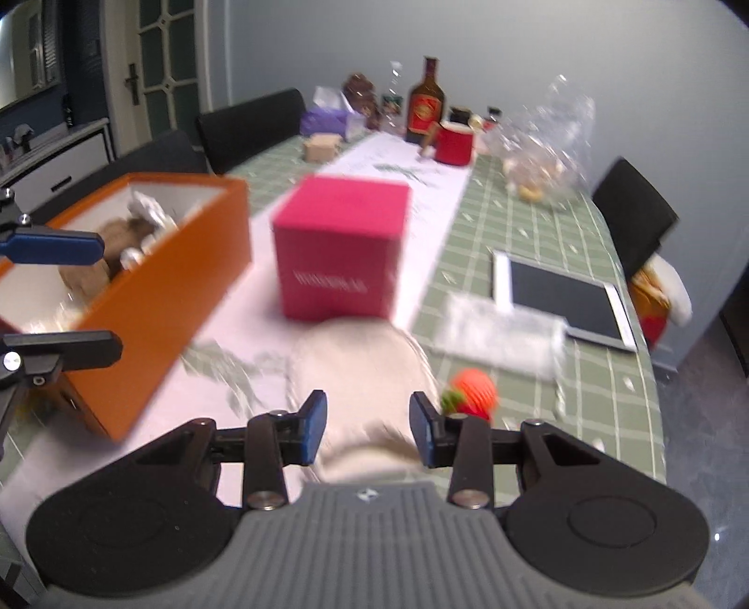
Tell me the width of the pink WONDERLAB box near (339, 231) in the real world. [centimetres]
11
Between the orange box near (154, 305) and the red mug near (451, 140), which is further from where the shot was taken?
red mug
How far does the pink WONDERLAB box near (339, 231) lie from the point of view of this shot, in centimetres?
29
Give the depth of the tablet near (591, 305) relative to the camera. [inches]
16
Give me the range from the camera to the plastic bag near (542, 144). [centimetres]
59
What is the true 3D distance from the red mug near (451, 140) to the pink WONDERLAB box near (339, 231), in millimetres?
582
